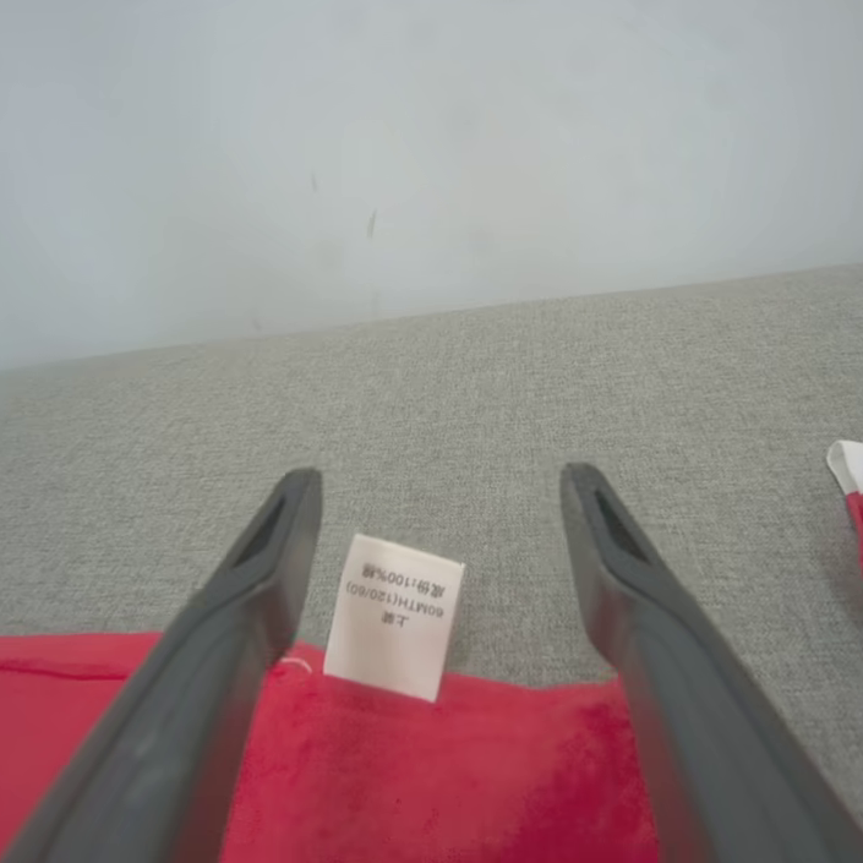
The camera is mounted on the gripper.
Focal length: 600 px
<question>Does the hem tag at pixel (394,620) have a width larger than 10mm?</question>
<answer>yep</answer>
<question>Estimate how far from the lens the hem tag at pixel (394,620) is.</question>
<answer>~13.0cm</answer>
